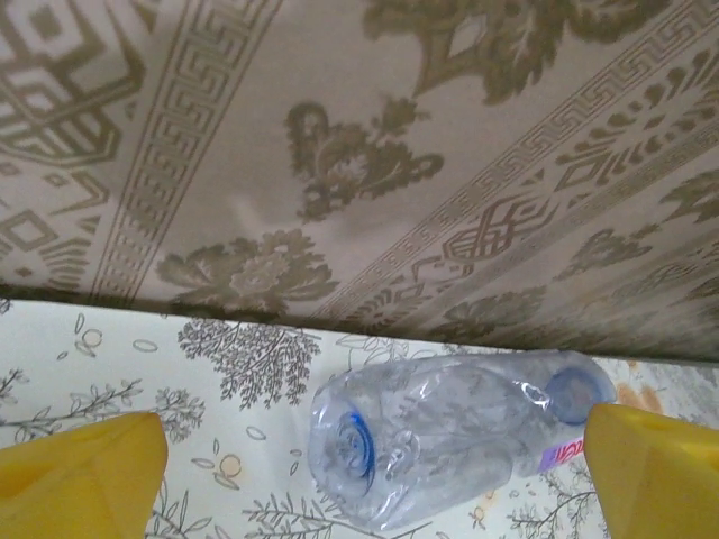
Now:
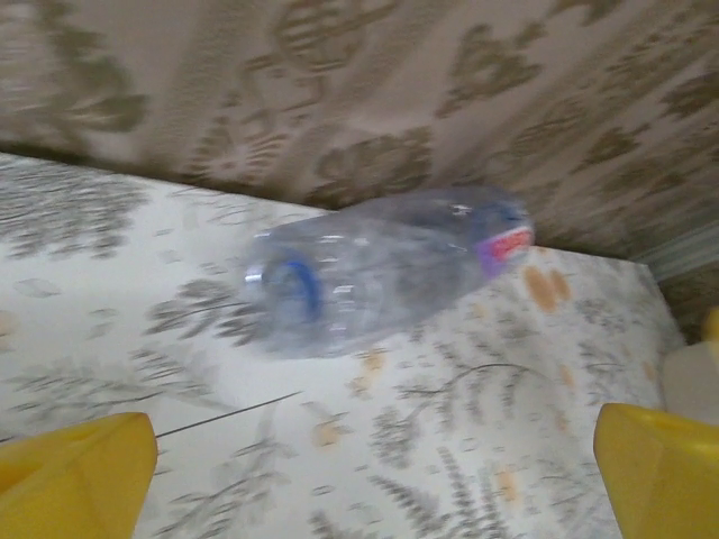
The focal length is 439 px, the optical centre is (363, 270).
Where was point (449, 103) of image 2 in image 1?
[567, 272]
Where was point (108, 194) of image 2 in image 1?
[294, 348]
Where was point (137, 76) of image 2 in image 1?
[338, 273]
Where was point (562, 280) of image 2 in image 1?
[653, 396]
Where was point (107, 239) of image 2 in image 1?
[295, 387]
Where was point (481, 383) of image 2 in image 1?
[581, 512]
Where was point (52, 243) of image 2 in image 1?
[262, 393]
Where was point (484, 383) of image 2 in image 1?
[584, 512]
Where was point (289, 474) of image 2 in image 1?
out of view
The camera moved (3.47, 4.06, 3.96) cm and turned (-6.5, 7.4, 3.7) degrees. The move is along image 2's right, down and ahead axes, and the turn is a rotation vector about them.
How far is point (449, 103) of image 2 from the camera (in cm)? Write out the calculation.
Match in image 1: (567, 272)
Lens distortion: small
Corrected for the turn = (567, 272) rotated by (6.5, -7.4, -3.7) degrees = (501, 212)
Parallax in y = 212 − 103 = 109 px
Pixels from centre = 212 − 270 = -58 px
Depth = (focal length × move down − pixels from centre × move ahead) ÷ parallax = (439 × 4.06 − (-58) × 3.96) ÷ 109 = (1782.34 − (-229.68)) ÷ 109 = 2012.02 ÷ 109 = 18.5 cm
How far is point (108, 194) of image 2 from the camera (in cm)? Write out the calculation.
Match in image 1: (294, 348)
Lens distortion: small
Corrected for the turn = (294, 348) rotated by (6.5, -7.4, -3.7) degrees = (239, 305)
Parallax in x = 239 − 108 = 131 px
Pixels from centre = 239 − 363 = -124 px
Depth = (focal length × move right − pixels from centre × move ahead) ÷ parallax = (439 × 3.47 − (-124) × 3.96) ÷ 131 = (1523.33 − (-491.04)) ÷ 131 = 2014.37 ÷ 131 = 15.4 cm
